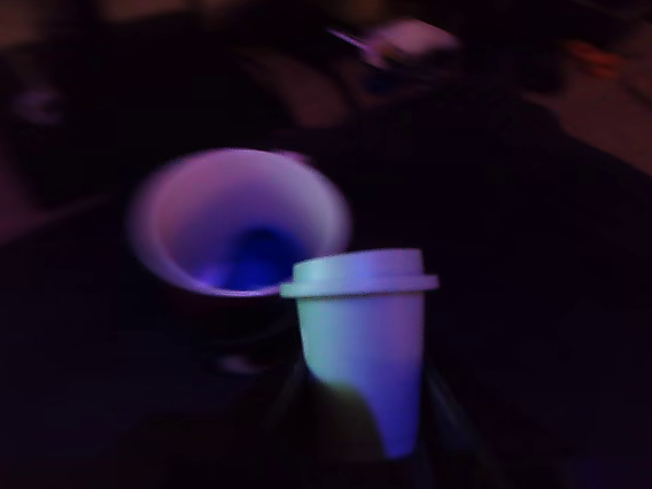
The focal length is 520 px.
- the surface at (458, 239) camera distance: 12.3 inches.
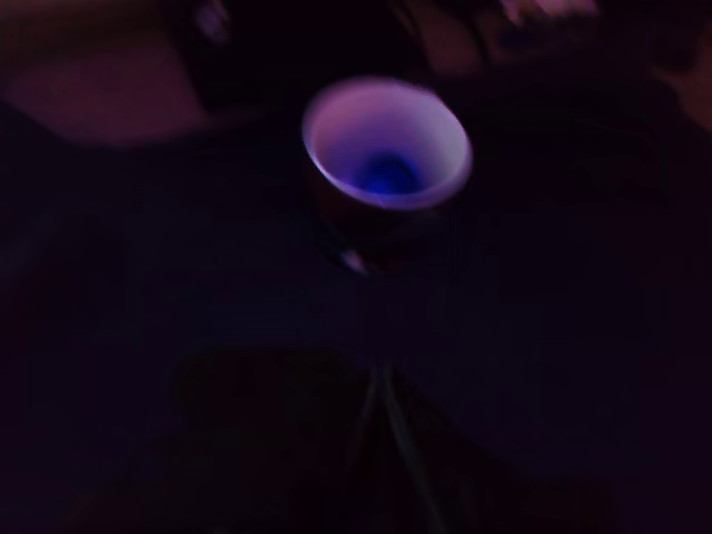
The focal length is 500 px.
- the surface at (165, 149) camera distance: 12.4 inches.
